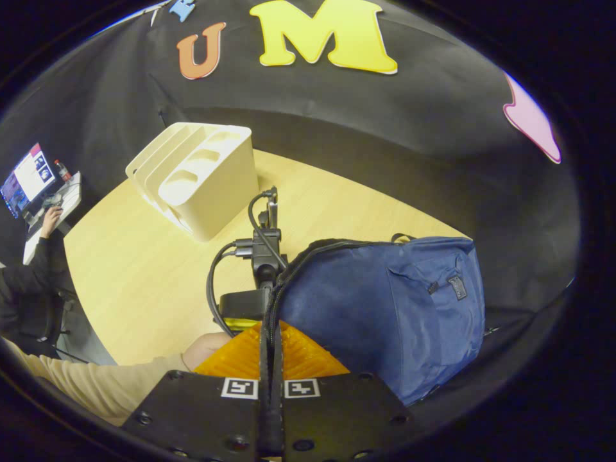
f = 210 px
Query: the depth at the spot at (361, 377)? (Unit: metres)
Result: 0.066 metres from the camera.
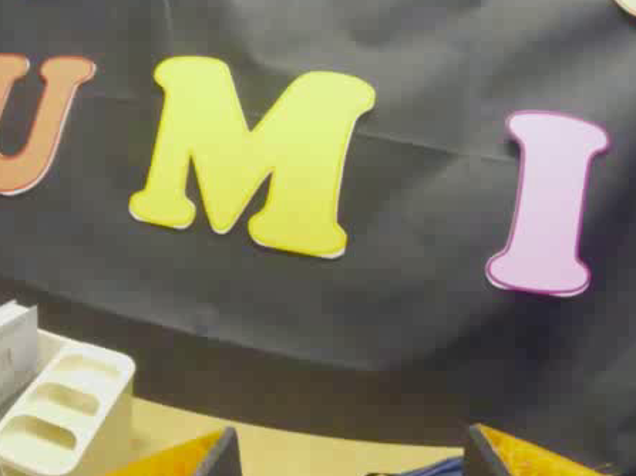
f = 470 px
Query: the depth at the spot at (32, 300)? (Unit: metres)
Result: 0.724 metres from the camera.
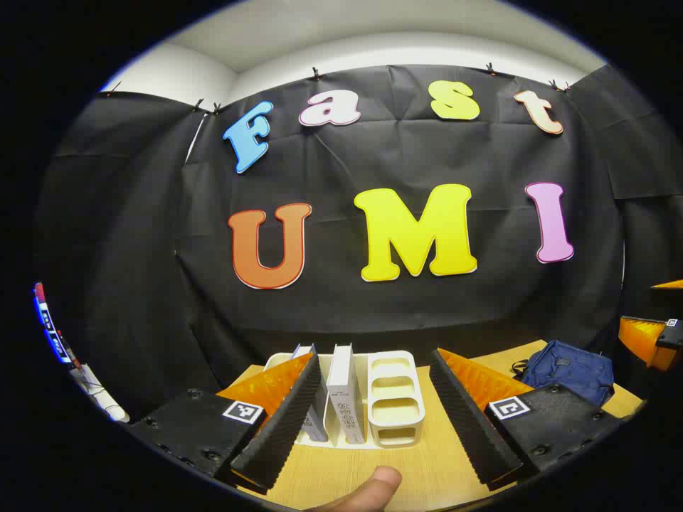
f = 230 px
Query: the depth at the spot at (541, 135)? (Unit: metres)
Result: 0.427 metres from the camera.
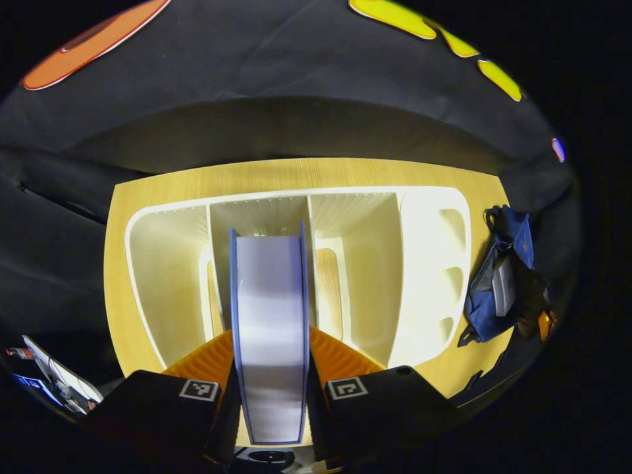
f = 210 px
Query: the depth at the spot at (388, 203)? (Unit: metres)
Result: 0.183 metres from the camera.
